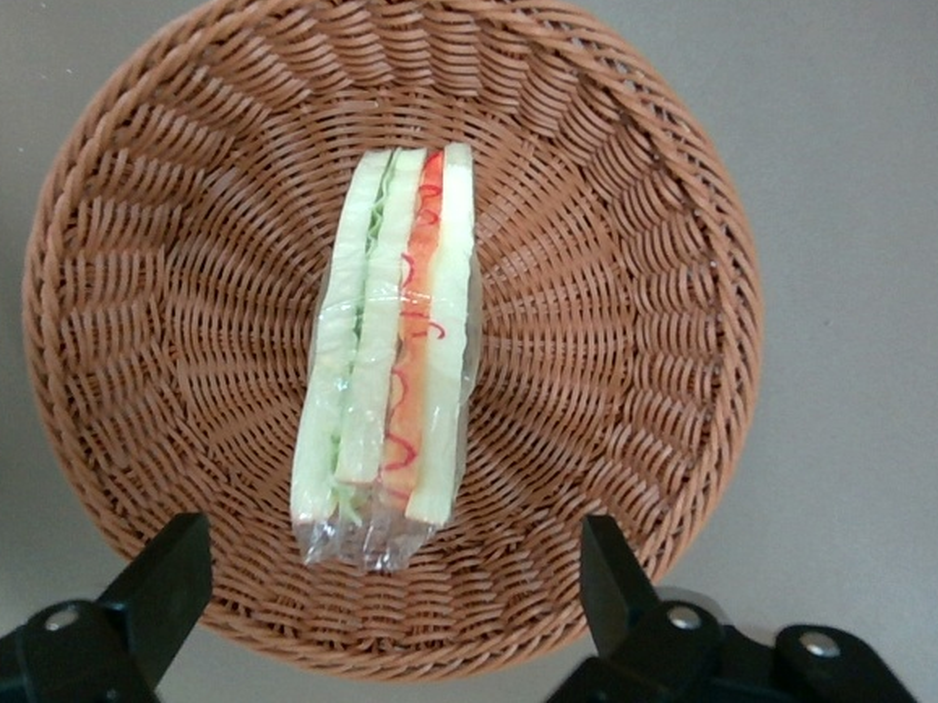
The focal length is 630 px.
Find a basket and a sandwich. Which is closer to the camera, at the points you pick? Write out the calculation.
Basket: pixel (606, 216), depth ≈ 27.6 cm
Sandwich: pixel (391, 362), depth ≈ 19.7 cm
Comparison: 19.7 < 27.6
Closer to the camera: sandwich
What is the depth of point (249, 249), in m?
0.282
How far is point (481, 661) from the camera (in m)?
0.270
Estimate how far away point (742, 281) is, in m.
0.234
